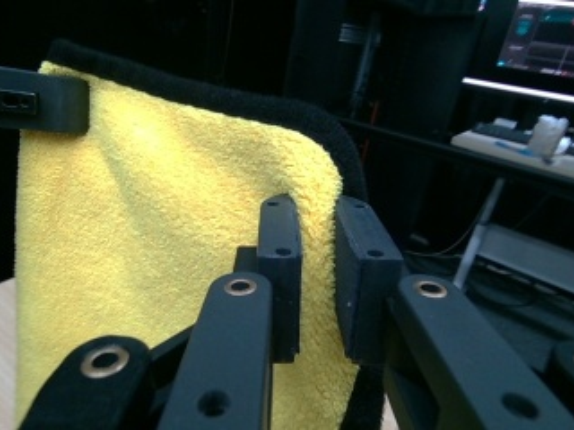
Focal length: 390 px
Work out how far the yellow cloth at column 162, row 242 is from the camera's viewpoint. Around 12.7cm.
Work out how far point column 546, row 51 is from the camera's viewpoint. Around 130.8cm.
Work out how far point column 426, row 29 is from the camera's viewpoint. Around 146.8cm.
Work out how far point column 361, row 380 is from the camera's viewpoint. Around 8.4cm.
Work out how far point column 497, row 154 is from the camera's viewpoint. Around 108.6cm.
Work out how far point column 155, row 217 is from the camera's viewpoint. Around 13.7cm.
